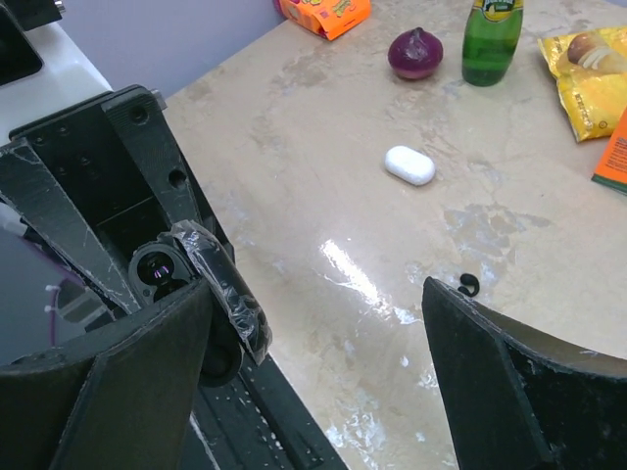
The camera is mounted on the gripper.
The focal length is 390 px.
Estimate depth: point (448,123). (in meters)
It's roughly 0.522m from the lens.
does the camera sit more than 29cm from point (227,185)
yes
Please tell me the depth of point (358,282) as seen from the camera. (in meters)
Maybe 0.442m.
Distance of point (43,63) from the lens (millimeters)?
166mm or so.
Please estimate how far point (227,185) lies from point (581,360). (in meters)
I get 0.520m.
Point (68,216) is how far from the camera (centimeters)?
It's roughly 16.3cm from the lens.
